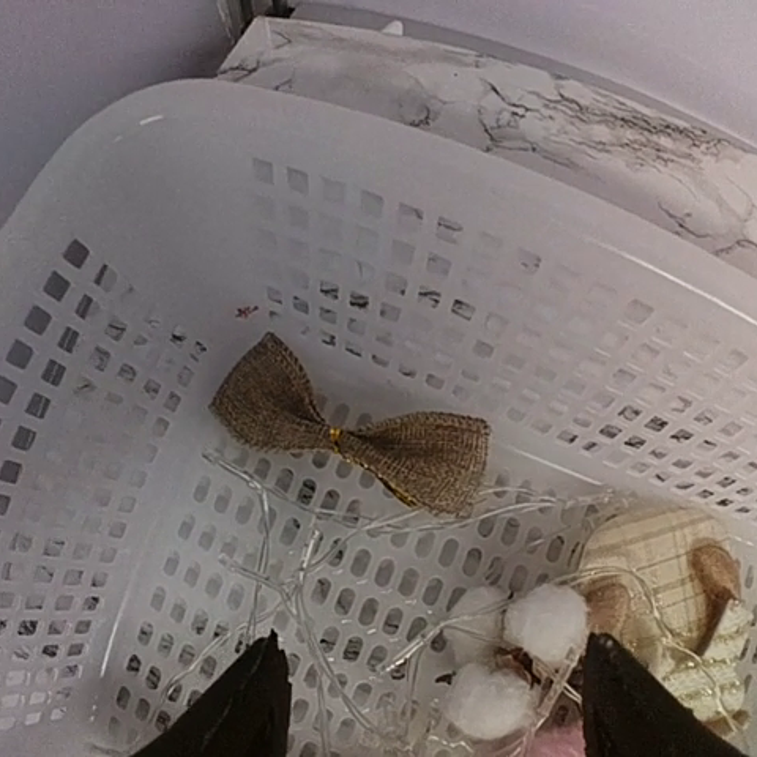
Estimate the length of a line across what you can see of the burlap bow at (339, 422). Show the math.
Real size ≈ 10.2 cm
Edges: (228, 377), (481, 479)
Size in the image = sqrt((481 - 228)^2 + (479 - 377)^2) = 273 px
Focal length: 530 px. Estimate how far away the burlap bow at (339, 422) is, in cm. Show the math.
Depth = focal length * real size / size in the image = 530 * 10.2 / 273 = 19.8 cm
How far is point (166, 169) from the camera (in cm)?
12.6
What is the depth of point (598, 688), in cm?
8.1
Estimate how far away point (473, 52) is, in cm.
26.3
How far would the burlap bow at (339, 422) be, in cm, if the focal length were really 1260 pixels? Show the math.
Depth = focal length * real size / size in the image = 1260 * 10.2 / 273 = 47.1 cm
